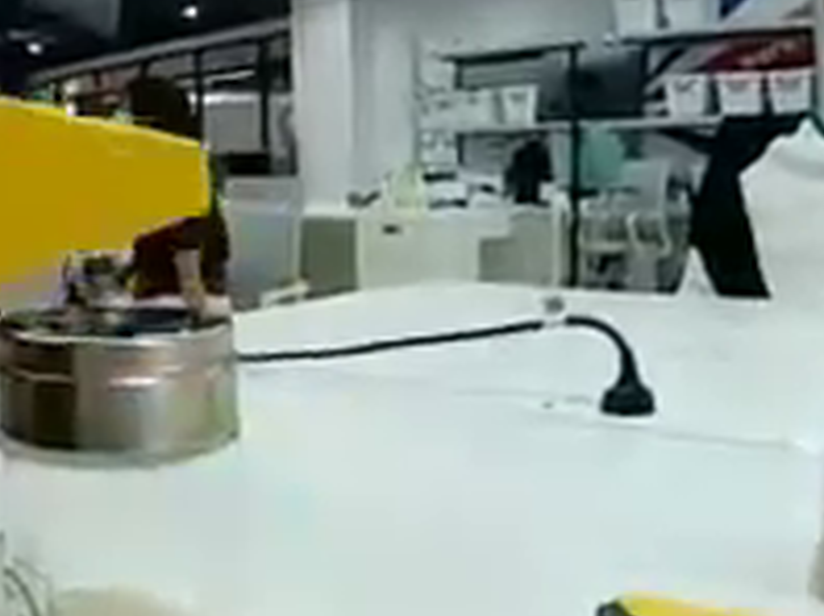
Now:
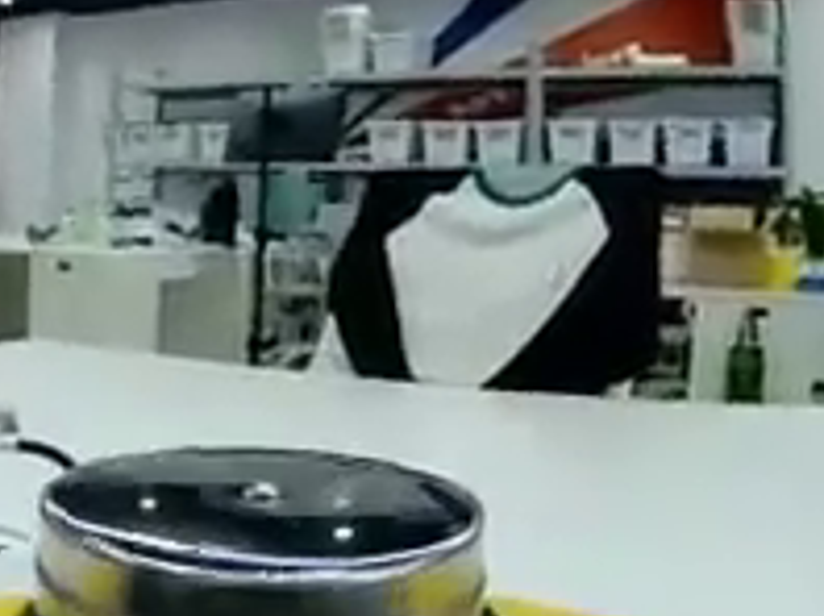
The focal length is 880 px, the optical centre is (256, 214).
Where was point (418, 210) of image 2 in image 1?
[764, 149]
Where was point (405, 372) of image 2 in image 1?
[764, 292]
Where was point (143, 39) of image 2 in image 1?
[436, 8]
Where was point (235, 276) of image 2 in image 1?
[547, 234]
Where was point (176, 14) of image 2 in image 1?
out of view
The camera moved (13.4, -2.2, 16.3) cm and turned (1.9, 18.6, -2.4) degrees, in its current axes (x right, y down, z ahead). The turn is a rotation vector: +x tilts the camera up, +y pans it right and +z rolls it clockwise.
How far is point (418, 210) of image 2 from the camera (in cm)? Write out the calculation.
Same point in image 1: (764, 149)
Lens distortion: too large to triangulate
Depth: about 115.5 cm
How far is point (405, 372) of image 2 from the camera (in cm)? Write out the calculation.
Same point in image 1: (764, 292)
Lens distortion: too large to triangulate
Depth: about 104.5 cm
